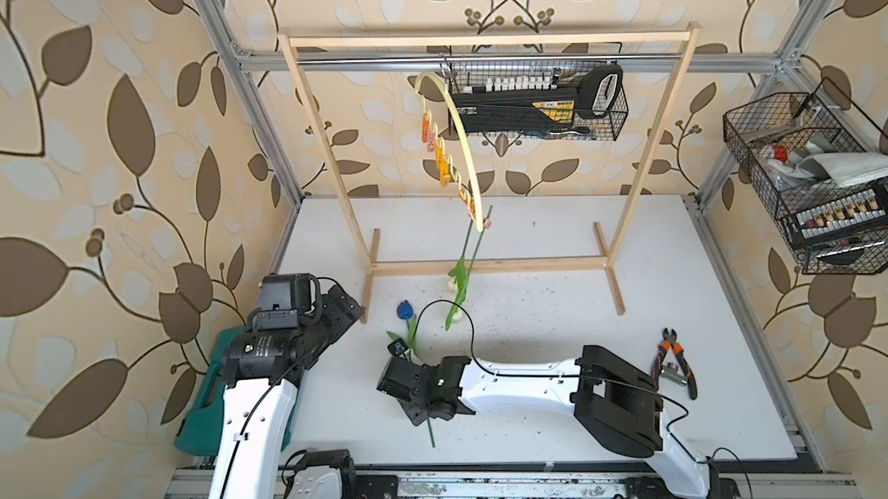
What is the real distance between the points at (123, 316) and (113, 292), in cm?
5.6
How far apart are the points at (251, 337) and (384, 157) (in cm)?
74.3
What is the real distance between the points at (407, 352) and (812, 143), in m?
0.824
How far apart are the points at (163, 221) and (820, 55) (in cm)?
131.1
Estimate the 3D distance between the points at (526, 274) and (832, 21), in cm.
79.6
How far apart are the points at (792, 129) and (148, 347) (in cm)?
119.2
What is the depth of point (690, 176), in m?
1.207
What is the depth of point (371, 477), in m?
0.768
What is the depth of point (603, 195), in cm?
124.5
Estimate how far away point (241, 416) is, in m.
0.446
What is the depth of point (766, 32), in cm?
89.8
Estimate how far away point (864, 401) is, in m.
0.763
